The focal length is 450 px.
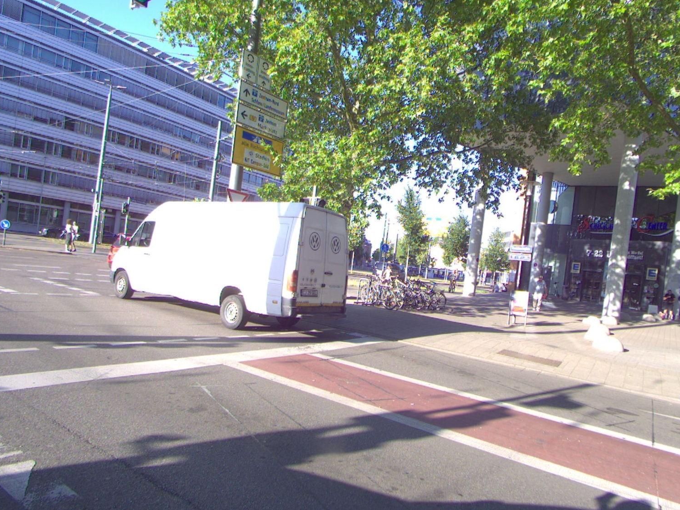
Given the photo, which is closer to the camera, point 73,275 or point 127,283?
point 127,283

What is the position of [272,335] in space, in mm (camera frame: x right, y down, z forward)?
(-1360, 1569, 9164)

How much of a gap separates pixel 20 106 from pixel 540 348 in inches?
2401

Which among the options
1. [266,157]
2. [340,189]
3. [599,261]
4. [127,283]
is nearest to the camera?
[127,283]

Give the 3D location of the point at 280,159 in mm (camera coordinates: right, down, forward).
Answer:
(-2046, -3201, 16115)

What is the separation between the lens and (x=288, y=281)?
27.8 ft

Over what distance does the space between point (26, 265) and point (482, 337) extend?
16.4 m

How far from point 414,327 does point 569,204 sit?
108 ft

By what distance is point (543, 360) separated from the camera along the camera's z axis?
9271 millimetres

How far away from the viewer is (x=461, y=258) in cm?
4484

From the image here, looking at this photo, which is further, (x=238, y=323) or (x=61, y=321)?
(x=238, y=323)

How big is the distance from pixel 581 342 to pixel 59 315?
13487mm

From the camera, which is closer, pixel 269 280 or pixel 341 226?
pixel 269 280

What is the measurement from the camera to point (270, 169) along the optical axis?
1582 cm

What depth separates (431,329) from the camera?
12051 mm

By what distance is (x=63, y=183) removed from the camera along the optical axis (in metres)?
56.3

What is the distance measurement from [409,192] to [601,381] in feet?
103

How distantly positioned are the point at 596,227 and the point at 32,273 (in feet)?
115

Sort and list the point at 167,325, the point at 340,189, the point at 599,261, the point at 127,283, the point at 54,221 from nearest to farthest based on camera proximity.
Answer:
the point at 167,325 → the point at 127,283 → the point at 340,189 → the point at 599,261 → the point at 54,221

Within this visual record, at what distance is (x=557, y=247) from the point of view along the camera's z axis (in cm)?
3767

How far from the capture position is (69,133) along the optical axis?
5640 centimetres

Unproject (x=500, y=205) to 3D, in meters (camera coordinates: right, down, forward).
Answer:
(7.68, -2.30, 21.15)

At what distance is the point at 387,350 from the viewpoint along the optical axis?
29.2 feet
